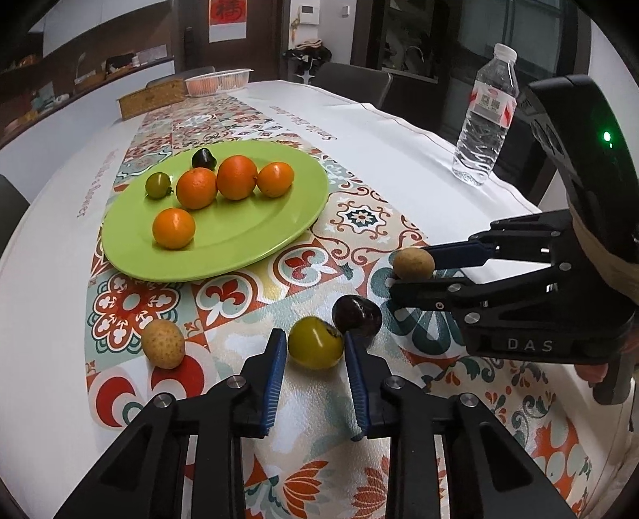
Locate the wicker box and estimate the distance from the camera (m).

(151, 99), 0.596 metres

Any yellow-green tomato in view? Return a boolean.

True

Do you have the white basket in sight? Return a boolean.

True

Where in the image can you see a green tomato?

(157, 184)

